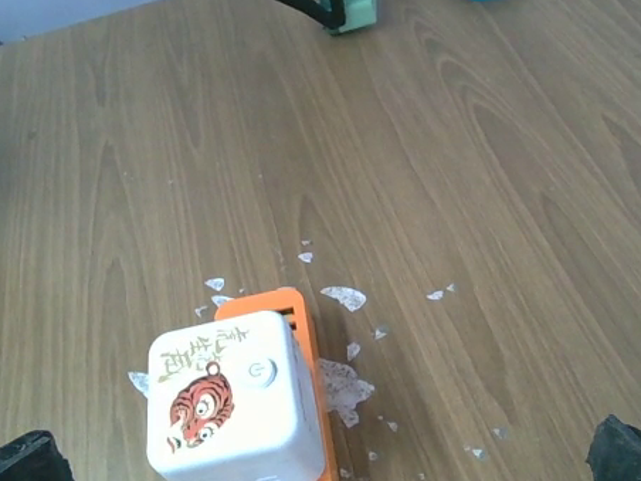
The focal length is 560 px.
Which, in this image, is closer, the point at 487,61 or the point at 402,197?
the point at 402,197

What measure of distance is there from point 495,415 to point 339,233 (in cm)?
14.6

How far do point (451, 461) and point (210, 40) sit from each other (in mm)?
423

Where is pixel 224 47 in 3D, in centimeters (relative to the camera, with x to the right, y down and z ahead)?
(-8.6, -17.3, 50.9)

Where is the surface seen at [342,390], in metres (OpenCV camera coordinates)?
(0.012, 0.079, 0.289)

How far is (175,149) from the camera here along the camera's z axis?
0.432 metres

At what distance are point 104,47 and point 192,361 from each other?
1.425 feet

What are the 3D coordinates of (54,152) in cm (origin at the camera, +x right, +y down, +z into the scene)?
(-21.5, -7.1, 45.3)

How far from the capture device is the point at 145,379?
1.021 feet

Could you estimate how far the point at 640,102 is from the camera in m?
0.388

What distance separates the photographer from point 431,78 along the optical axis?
43.8cm

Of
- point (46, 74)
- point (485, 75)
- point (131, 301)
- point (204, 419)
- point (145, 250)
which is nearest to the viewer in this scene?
point (204, 419)

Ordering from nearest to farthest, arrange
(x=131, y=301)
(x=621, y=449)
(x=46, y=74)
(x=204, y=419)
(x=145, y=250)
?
(x=621, y=449) < (x=204, y=419) < (x=131, y=301) < (x=145, y=250) < (x=46, y=74)

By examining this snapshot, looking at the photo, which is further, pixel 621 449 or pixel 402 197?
pixel 402 197

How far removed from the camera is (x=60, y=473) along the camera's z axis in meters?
0.091

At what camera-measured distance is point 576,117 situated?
1.277 feet

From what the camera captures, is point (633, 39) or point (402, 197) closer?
point (402, 197)

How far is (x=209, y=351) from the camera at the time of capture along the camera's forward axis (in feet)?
0.693

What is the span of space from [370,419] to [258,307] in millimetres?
82

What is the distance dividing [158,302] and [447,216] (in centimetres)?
18.9

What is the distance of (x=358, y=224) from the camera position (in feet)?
1.176

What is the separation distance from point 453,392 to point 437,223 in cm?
11.2

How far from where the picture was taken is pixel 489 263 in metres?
0.325
